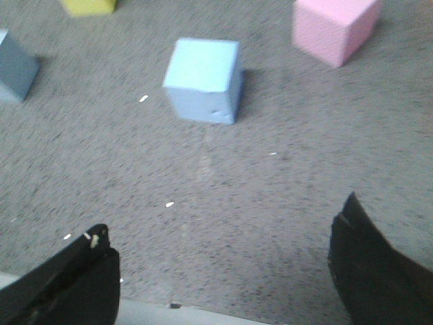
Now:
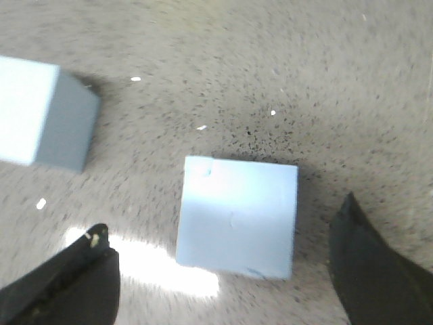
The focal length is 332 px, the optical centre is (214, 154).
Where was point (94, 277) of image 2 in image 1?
on the gripper
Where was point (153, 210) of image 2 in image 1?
[61, 114]
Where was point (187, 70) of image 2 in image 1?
[91, 43]
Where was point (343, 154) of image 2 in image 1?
hidden
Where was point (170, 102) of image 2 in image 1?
[79, 60]
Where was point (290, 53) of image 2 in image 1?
[149, 28]
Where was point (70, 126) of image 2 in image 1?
[15, 65]
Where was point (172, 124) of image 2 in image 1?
[78, 70]
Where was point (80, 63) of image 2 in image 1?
[33, 49]
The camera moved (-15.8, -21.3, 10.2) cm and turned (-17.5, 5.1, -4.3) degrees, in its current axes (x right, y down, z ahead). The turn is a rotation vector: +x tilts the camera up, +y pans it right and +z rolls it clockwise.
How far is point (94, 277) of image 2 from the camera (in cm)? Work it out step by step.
Same point in image 1: it moves with the camera, so can't triangulate
Estimated depth: about 9.8 cm
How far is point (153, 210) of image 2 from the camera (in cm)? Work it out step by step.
Same point in image 1: (61, 114)
Lens distortion: small
Without the rotation = (61, 114) rotated by (17.5, -5.1, 4.3) degrees = (14, -16)
Disparity in y = -16 - 210 = -226 px
Pixels from centre = -16 - 154 = -170 px
Depth = (focal length * move down - pixels from centre * move ahead) / disparity = (332 * (-21.3) - (-170) * 10.2) / (-226) = (-7071.6 - (-1734)) / (-226) = -5337.6 / (-226) = 23.6 cm
